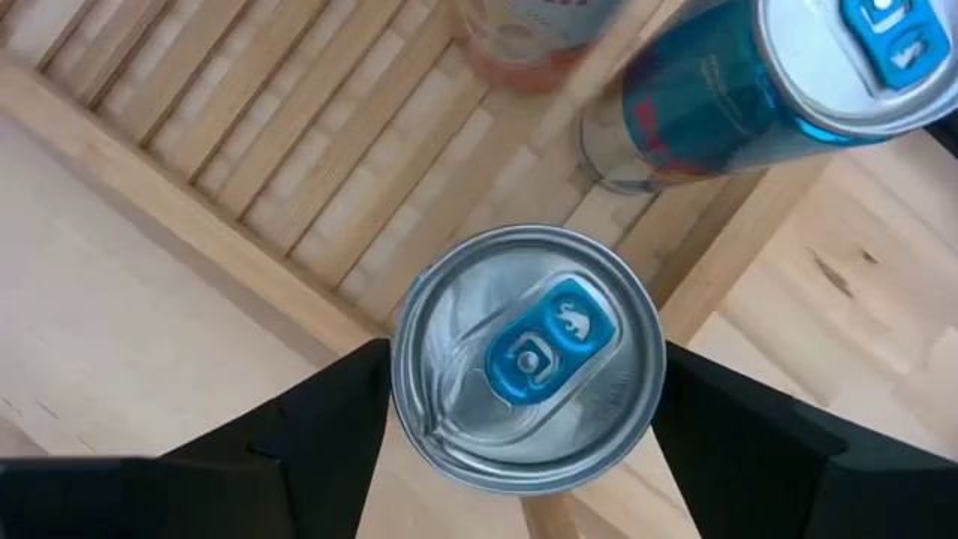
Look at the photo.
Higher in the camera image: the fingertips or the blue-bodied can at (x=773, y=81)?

In the camera image, the blue-bodied can at (x=773, y=81) appears higher than the fingertips.

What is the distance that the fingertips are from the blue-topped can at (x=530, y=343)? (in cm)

Approximately 2.1 cm.

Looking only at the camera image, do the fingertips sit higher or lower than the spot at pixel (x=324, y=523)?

In the camera image, the fingertips appear higher than the spot at pixel (x=324, y=523).

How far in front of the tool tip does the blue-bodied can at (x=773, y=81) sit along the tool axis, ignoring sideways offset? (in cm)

0.8 cm or so.

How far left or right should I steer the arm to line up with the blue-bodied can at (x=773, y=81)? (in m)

Around 0.049 m right.

